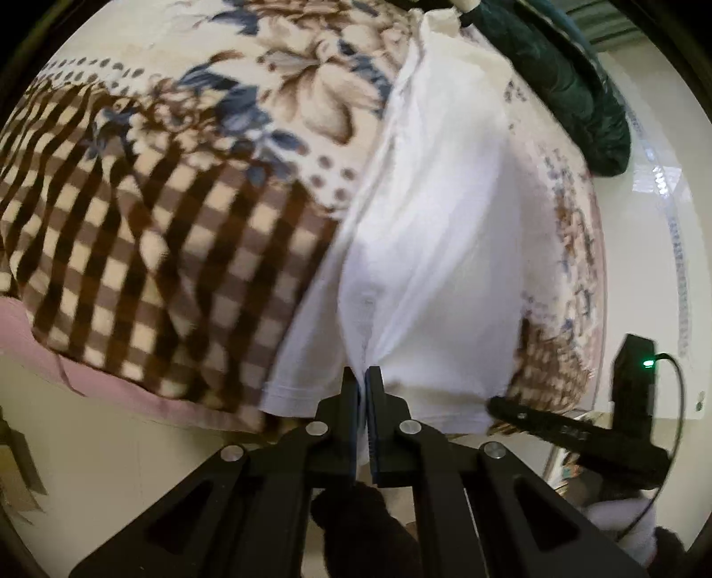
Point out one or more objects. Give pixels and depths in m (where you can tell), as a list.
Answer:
- white garment [423, 249]
- pink sheet [134, 391]
- fleece blanket [187, 214]: 0.135 m

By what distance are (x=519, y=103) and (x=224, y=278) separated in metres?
0.653

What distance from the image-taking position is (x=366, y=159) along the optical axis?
199mm

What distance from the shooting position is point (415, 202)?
22.1 cm

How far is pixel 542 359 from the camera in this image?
0.332m

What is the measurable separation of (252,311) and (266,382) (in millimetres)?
47

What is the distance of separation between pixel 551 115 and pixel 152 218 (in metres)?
0.951

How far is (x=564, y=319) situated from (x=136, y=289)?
570mm

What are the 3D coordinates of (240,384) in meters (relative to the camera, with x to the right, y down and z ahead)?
(-0.076, 0.054, 0.157)

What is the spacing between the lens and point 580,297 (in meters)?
0.449

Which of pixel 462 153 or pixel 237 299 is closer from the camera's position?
pixel 237 299

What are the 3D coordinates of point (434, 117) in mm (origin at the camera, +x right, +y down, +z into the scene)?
(87, -209, 251)

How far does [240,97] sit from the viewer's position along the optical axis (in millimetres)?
146

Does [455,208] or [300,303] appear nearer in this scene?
[300,303]

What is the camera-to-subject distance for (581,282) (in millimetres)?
458

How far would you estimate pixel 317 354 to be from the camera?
17.6 centimetres

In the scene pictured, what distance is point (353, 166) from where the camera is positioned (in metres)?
0.193

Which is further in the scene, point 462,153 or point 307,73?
point 462,153
